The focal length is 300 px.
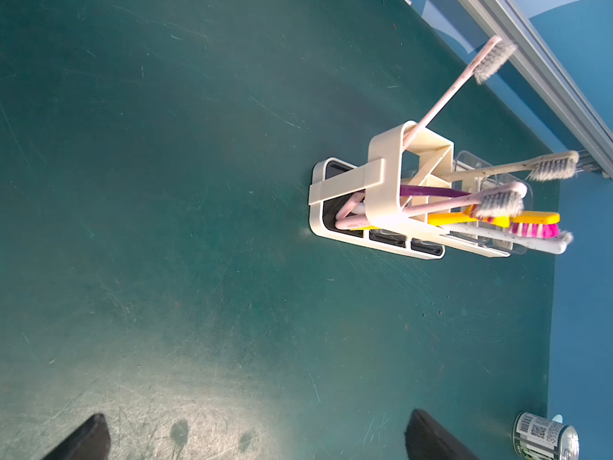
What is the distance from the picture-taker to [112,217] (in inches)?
8.47

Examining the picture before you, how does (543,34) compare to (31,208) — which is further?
(543,34)

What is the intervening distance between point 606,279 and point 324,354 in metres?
0.650

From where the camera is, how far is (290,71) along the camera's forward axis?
0.335m

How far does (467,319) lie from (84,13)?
0.590 m

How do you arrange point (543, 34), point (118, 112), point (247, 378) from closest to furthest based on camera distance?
point (118, 112), point (247, 378), point (543, 34)

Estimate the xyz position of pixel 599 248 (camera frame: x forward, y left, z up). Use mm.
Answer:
(701, -568, -38)

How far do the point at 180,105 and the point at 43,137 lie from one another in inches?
4.30

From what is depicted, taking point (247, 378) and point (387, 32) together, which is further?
point (387, 32)

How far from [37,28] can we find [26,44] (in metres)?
0.014

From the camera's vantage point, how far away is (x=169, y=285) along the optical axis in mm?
238

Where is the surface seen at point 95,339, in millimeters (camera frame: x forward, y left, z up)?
(201, 162, -78)

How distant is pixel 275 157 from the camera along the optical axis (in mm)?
314

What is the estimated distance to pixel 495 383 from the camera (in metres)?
0.549

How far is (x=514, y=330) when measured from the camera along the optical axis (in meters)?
0.601

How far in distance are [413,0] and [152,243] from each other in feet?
1.566

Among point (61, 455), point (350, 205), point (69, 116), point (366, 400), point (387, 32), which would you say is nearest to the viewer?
point (61, 455)

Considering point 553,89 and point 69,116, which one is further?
point 553,89

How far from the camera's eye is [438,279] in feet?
1.553

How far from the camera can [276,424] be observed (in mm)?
291

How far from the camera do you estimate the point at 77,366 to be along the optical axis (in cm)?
19.2

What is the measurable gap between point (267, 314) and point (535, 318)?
601 mm

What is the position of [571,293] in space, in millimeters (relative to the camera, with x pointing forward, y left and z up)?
(698, -523, -123)
